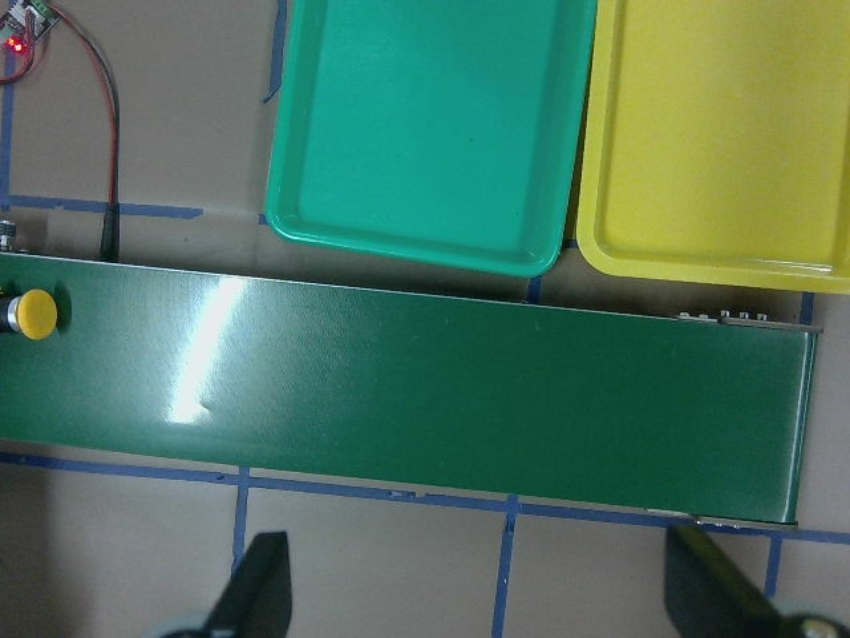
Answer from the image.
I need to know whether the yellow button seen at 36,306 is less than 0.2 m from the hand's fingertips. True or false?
false

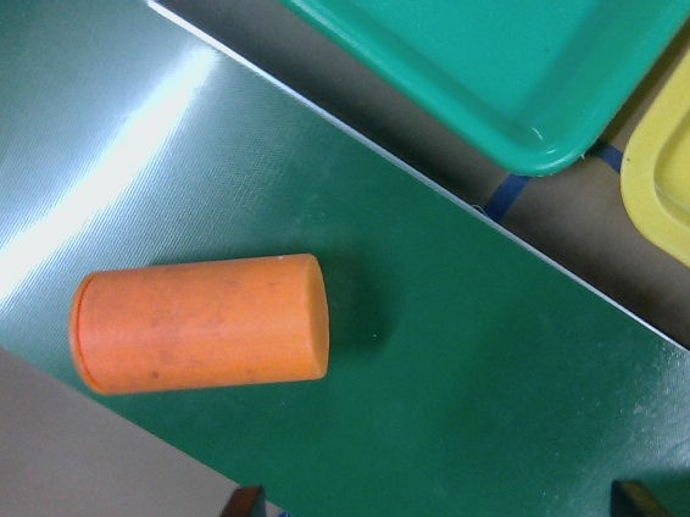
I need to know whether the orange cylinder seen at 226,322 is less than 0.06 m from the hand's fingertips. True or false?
false

